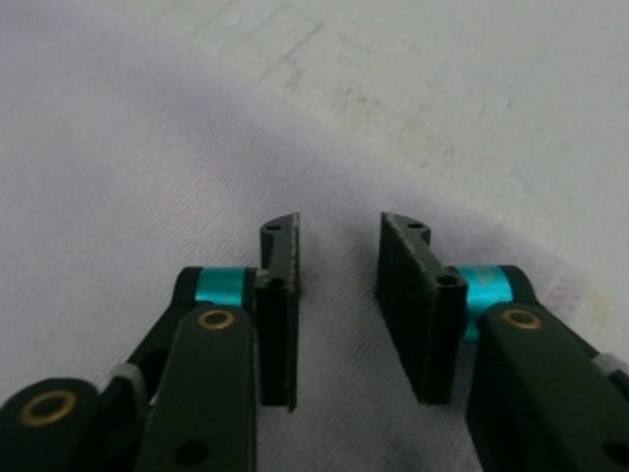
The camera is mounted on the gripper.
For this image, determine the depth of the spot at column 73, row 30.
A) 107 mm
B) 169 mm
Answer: B) 169 mm
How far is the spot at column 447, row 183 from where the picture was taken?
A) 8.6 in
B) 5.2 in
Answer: B) 5.2 in
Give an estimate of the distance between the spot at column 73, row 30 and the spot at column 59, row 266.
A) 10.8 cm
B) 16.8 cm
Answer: A) 10.8 cm
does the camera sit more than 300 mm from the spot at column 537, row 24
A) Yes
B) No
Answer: B) No
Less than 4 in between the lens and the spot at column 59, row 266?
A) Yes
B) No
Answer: B) No
